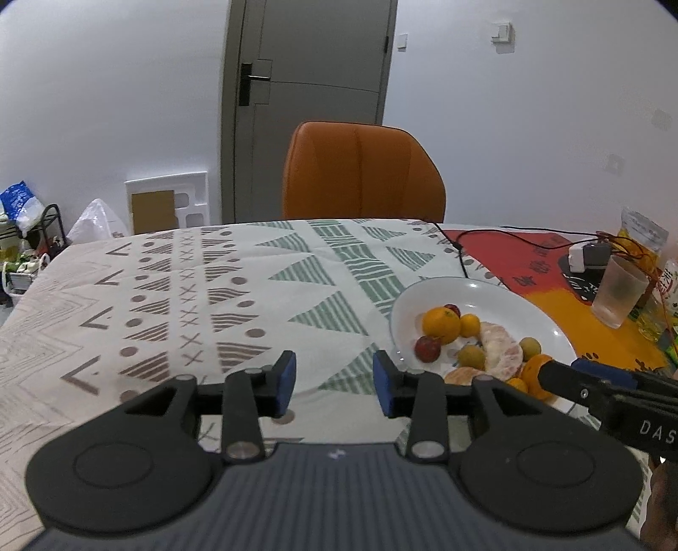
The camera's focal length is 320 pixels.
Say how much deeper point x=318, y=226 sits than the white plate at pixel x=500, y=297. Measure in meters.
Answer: 0.183
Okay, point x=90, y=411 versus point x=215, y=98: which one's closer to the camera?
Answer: point x=90, y=411
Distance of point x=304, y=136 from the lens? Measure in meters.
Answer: 0.689
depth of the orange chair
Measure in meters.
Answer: 0.808
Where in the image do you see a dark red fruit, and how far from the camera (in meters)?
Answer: x=427, y=349, 0.276 meters
